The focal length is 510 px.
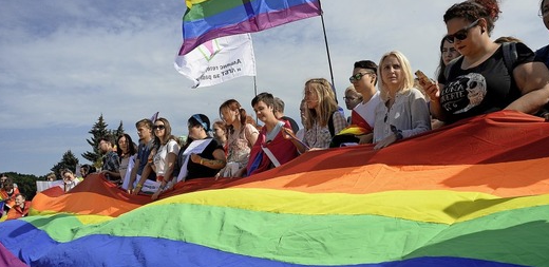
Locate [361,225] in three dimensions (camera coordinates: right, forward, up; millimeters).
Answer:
(413, 2385, -435)

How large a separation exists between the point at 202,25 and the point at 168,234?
496cm

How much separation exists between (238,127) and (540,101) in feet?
10.9

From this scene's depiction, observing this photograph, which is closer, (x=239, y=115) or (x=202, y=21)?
(x=239, y=115)

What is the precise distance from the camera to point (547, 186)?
8.16ft

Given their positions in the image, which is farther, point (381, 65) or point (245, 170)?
point (245, 170)

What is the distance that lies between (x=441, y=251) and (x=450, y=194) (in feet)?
2.81

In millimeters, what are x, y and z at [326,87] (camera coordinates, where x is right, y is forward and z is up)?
(503, 4867, 446)

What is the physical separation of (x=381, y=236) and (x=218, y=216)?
48.6 inches

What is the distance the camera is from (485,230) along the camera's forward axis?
1.98 m

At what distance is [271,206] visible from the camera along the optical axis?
3221 millimetres

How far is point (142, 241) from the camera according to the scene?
9.50 ft

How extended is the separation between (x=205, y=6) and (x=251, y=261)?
5.79 metres

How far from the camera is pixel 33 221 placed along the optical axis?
17.1ft

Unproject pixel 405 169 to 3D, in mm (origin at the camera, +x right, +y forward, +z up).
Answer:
(867, 3312, -237)

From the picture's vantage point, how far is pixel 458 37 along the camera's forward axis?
11.1ft

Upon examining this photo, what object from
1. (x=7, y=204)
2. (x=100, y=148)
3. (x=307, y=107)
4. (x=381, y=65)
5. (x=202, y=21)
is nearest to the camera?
(x=381, y=65)

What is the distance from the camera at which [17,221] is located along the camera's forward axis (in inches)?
211

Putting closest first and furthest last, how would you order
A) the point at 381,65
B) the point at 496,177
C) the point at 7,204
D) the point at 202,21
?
the point at 496,177, the point at 381,65, the point at 202,21, the point at 7,204

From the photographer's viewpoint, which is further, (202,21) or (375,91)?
(202,21)

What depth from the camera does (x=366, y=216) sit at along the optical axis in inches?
100

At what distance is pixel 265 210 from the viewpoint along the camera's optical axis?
3179mm

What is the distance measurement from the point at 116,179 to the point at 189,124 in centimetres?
299
